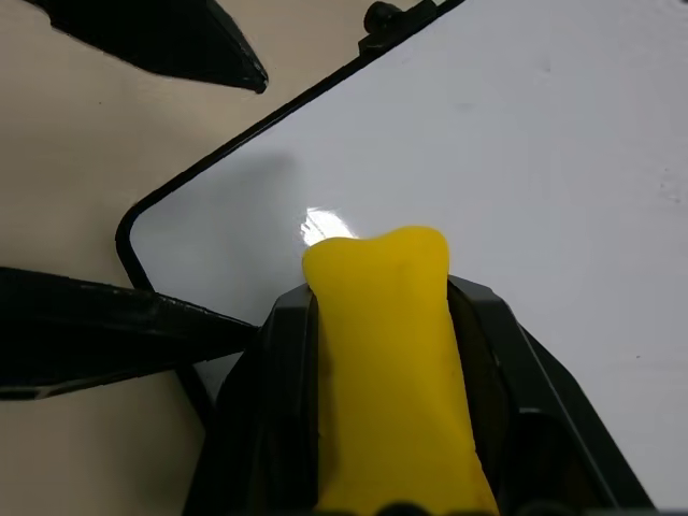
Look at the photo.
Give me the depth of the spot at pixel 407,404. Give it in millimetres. 72 millimetres
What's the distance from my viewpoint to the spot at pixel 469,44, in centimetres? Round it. 14 centimetres
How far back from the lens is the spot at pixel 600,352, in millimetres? 102 millimetres
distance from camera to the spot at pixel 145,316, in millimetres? 66 millimetres
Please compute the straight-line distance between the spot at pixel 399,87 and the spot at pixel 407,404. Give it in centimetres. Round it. 11 centimetres
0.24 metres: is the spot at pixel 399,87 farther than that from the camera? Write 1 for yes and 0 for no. 0
